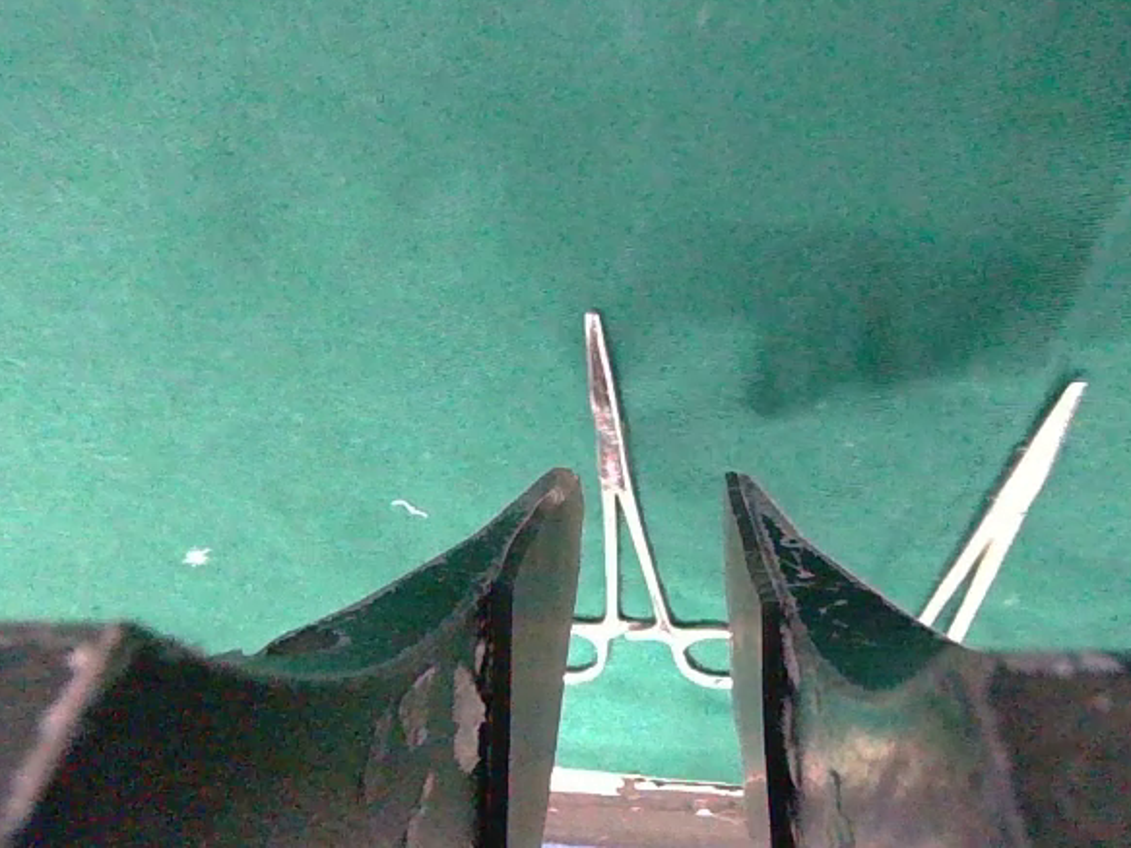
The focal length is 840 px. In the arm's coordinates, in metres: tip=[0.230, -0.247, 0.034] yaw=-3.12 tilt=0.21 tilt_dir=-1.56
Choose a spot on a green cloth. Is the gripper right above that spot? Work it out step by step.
Green cloth: pixel (253, 208)
Going straight down, the gripper lands at: (654, 410)
Error right in the image ≈ -0.067 m
Error up in the image ≈ 0.042 m
Image right, in the arm's axes = (cos(yaw), sin(yaw)) = (cos(-3.12), sin(-3.12)) = (-1.000, -0.022)
Image up, in the arm's axes = (-sin(yaw), cos(yaw)) = (0.022, -1.000)
Move = error right * image right + error up * image up = -0.067 * (-1.000, -0.022) + 0.042 * (0.022, -1.000) = (0.068, -0.041) m
New position = tip + move = (0.230, -0.247) + (0.068, -0.041) = (0.298, -0.288) m
Distance to move = sqrt(0.068^2 + (-0.041)^2) = 0.079 m
Lined up (within 0.02 m)? 0.079 >= 0.02, so no
